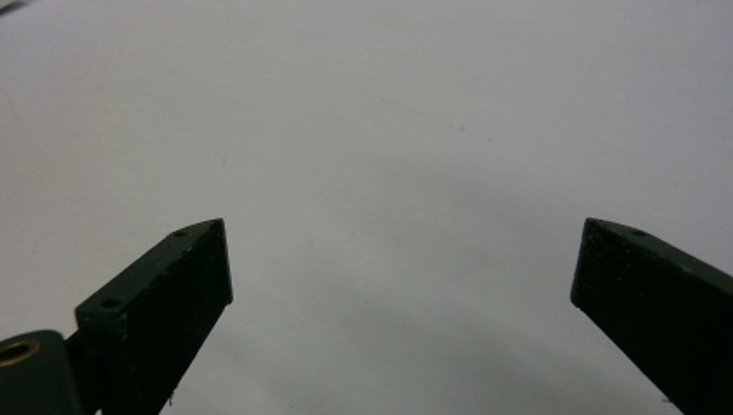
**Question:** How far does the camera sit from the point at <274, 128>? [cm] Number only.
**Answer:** 19.5

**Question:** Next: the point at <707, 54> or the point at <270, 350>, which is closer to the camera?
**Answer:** point at <270, 350>

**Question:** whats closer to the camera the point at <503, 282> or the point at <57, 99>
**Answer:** point at <503, 282>

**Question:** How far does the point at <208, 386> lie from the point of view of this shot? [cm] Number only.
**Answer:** 11.9

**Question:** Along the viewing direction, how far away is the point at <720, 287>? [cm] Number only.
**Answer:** 6.1

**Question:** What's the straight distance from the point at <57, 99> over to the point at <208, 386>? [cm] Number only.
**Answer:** 20.8

